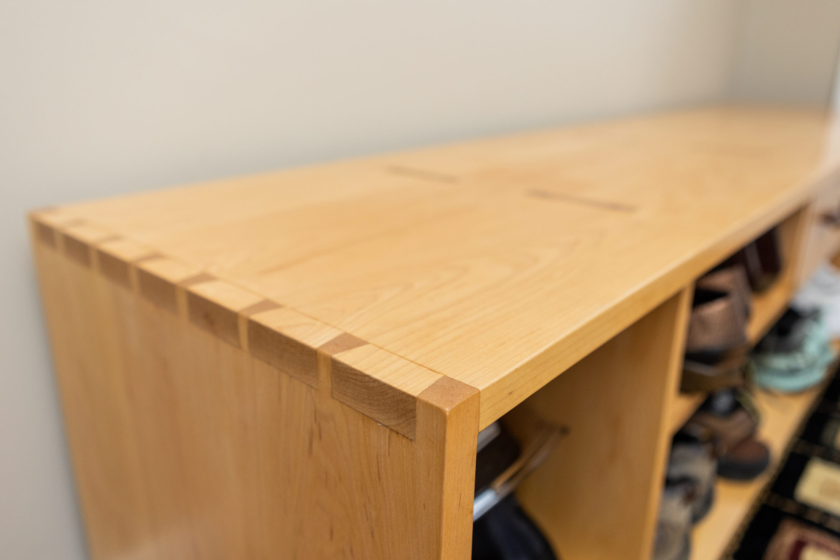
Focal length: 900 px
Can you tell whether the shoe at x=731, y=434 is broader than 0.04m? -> Yes
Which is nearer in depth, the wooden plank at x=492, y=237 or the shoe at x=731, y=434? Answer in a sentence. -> Depth-wise, of the wooden plank at x=492, y=237 and the shoe at x=731, y=434, the nearer is the wooden plank.
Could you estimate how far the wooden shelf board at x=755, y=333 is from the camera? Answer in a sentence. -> The distance between the lens and the wooden shelf board at x=755, y=333 is 129.7cm.
